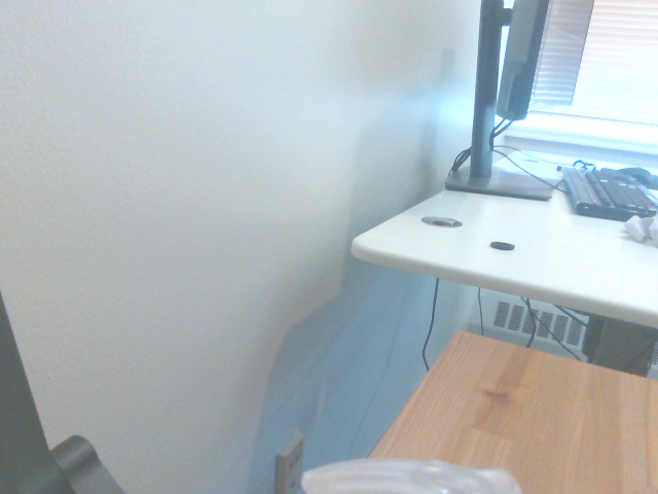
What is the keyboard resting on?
The white desk
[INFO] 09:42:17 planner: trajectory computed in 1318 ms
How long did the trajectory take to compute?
The trajectory took 1318 ms to compute.
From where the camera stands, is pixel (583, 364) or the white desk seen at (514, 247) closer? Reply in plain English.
Of the two, pixel (583, 364) and the white desk seen at (514, 247), the one nearest the camera is pixel (583, 364).
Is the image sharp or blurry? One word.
Blurry
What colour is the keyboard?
Black
